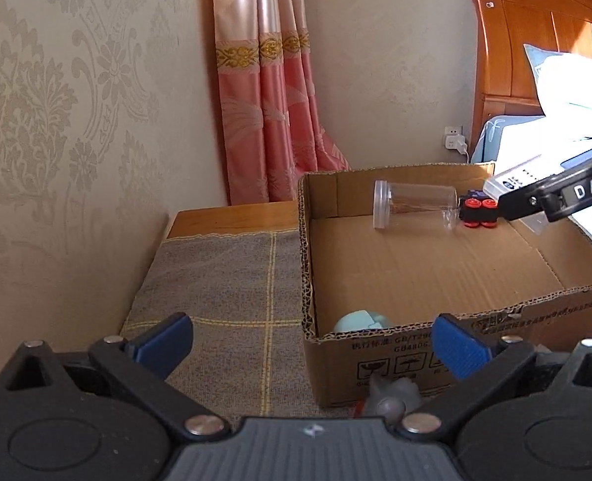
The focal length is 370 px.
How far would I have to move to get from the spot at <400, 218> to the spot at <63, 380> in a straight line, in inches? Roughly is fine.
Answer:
Approx. 16 inches
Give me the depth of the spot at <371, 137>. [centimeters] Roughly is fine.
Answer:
Approx. 146 centimeters
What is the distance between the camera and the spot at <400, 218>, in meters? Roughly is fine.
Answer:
Approx. 0.42 meters
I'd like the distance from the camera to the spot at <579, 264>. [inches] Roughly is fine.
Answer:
Approx. 10 inches
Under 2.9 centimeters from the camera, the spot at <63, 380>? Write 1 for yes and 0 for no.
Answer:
0
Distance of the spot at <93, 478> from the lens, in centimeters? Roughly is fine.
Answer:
Approx. 4 centimeters
